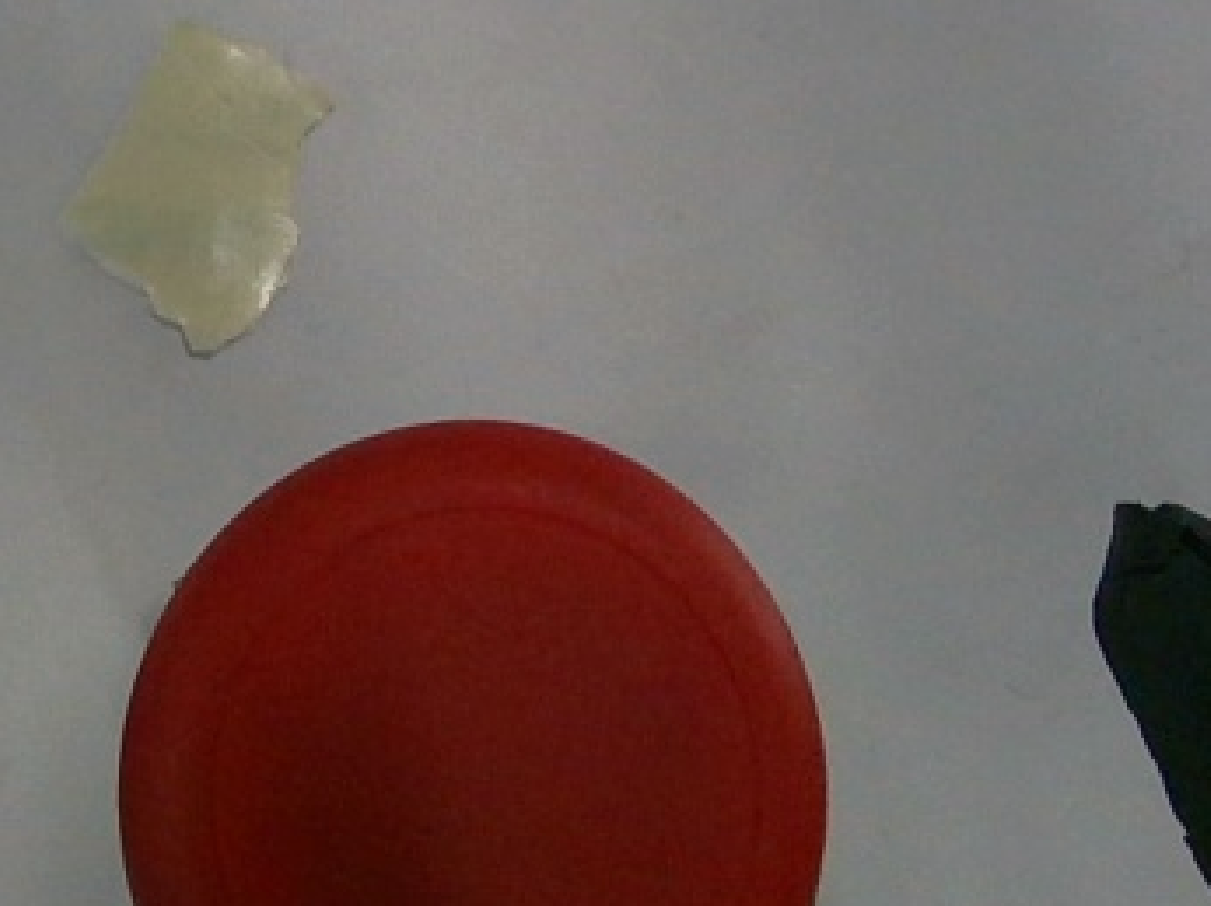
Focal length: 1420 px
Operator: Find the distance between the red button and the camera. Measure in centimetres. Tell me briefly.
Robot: About 7.3 centimeters.
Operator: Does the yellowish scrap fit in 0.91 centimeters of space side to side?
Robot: No
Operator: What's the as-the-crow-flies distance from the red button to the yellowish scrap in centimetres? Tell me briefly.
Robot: roughly 8.9 centimeters
